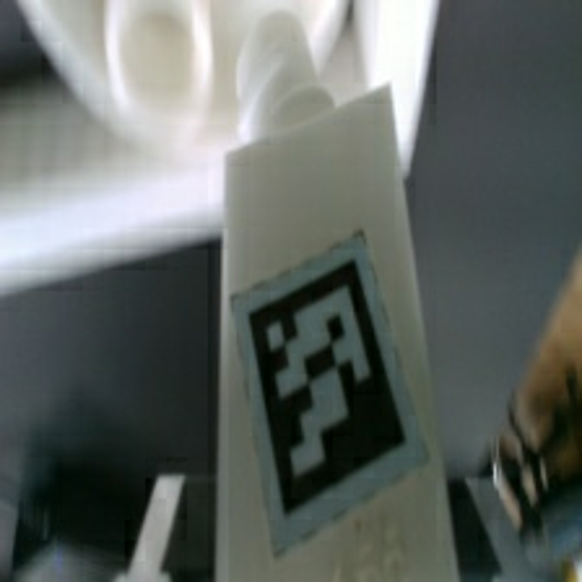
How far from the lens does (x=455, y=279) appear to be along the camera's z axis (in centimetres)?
30.2

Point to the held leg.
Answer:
(318, 339)

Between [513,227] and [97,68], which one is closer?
[97,68]

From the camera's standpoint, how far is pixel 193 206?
17.3 centimetres

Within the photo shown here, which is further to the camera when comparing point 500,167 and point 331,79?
point 500,167

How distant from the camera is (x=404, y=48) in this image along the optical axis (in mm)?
153

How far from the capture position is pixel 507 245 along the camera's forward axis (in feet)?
0.96

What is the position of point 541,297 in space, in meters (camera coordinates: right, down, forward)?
(0.205, 0.005, 0.342)

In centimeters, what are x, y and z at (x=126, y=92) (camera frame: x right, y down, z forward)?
(-5.9, -3.8, 14.5)

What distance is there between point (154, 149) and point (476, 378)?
1.134 feet

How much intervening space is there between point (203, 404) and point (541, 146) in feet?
0.83

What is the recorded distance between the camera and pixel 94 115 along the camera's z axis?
152 millimetres

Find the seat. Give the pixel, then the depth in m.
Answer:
(183,92), 0.151 m

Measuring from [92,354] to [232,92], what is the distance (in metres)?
0.16

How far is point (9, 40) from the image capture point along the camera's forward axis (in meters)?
0.16

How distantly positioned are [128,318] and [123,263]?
32 millimetres

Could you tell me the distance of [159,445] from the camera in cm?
34.1

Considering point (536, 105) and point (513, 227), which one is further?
point (513, 227)

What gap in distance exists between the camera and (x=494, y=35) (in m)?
0.20
